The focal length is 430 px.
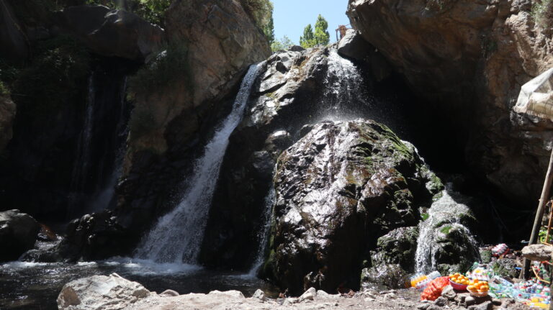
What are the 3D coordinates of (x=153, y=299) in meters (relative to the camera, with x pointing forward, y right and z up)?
(5.90, -1.68, -1.97)

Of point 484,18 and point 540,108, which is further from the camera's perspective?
point 484,18

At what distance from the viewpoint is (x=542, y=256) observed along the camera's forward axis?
536 cm

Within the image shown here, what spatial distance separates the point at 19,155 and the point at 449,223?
15469mm

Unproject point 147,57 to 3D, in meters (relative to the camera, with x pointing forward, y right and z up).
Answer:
(18.00, -5.38, 4.05)

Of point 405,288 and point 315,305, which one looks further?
point 405,288

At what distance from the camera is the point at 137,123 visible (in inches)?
580

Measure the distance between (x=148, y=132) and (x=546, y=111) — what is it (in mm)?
11936

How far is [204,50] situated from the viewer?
639 inches

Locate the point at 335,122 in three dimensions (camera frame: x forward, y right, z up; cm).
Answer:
(1101, 149, 82)

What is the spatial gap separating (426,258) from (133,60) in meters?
15.5

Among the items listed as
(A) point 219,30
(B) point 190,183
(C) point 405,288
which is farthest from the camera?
(A) point 219,30

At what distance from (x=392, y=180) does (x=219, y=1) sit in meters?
11.2

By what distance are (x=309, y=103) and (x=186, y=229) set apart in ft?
17.5

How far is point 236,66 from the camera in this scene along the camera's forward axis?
16.5 meters

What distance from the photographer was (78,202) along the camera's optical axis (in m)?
16.9

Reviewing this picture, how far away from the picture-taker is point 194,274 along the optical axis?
1054 centimetres

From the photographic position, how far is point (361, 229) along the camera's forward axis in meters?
8.37

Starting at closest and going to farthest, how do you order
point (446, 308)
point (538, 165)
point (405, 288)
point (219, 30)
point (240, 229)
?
point (446, 308) → point (405, 288) → point (538, 165) → point (240, 229) → point (219, 30)

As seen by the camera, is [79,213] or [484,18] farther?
[79,213]

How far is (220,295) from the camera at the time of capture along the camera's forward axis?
6.04m

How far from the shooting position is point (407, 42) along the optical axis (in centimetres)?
1215

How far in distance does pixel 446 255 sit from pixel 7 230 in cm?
1141
